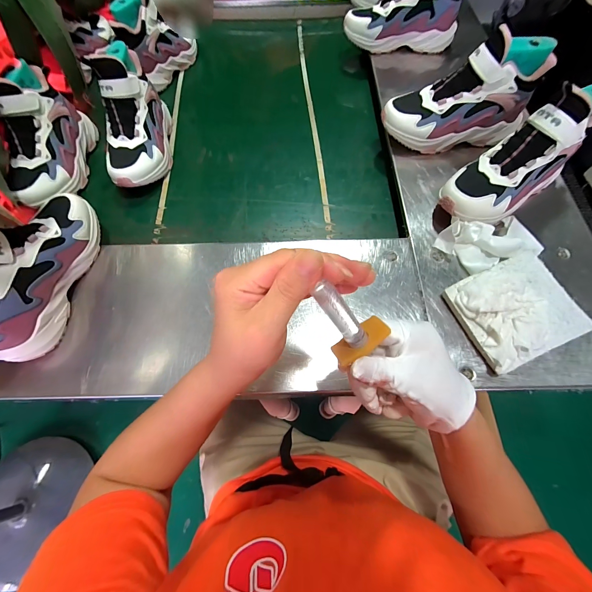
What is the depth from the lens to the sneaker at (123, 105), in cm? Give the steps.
Opposite edges: (118, 40), (145, 186)
Actual size across the line of sight ≈ 27.3 cm
Size in pixels = √((145 - 118)² + (186 - 40)²) = 148 px
Focal length ≈ 270 px
Distance from the camera = focal length · actual size / size in pixels = 270 · 27.3 / 148 = 49.8 cm
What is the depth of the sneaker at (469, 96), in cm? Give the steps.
Opposite edges: (403, 145), (557, 42)
Actual size across the line of sight ≈ 31.5 cm
Size in pixels = √((557 - 403)² + (145 - 42)²) = 185 px
Distance from the camera = focal length · actual size / size in pixels = 270 · 31.5 / 185 = 46.0 cm
